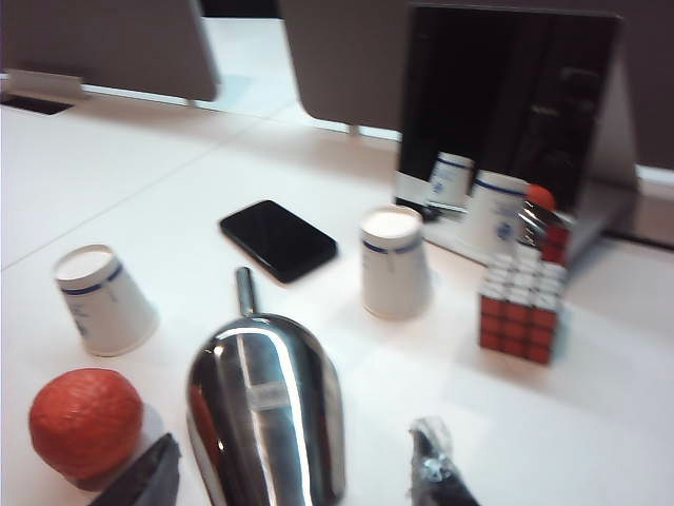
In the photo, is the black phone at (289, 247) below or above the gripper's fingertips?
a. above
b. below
a
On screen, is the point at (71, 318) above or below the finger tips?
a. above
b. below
a
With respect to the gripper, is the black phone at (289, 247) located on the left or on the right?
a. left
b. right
a
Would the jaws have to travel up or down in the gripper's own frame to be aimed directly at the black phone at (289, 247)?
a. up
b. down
b
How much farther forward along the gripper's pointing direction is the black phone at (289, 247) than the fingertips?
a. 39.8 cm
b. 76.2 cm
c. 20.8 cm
a
